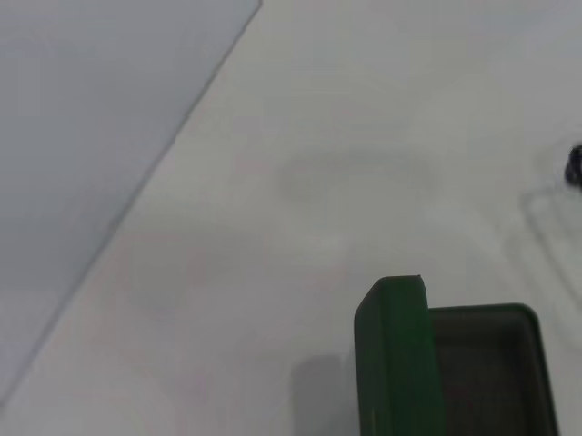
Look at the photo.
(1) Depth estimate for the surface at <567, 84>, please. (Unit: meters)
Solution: It's roughly 0.377 meters from the lens.
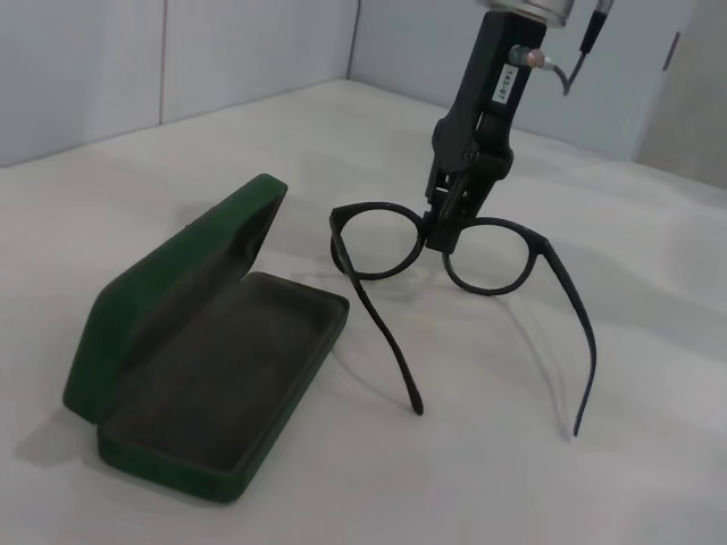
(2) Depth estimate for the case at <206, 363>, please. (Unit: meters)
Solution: It's roughly 0.334 meters from the lens.
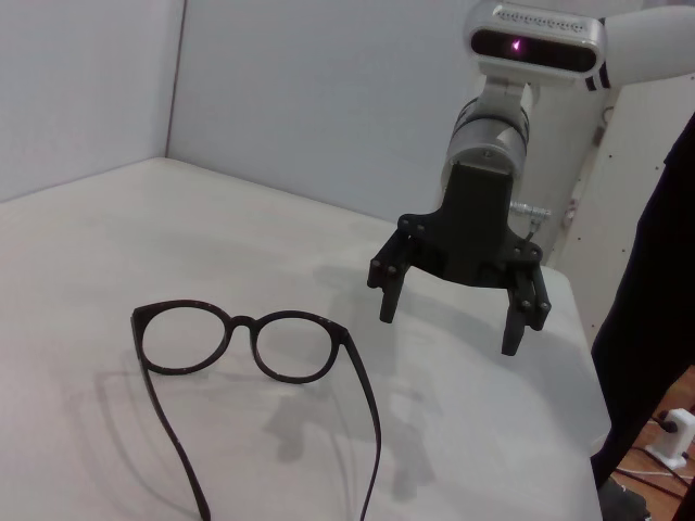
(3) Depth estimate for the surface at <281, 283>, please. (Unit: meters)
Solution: It's roughly 0.631 meters from the lens.
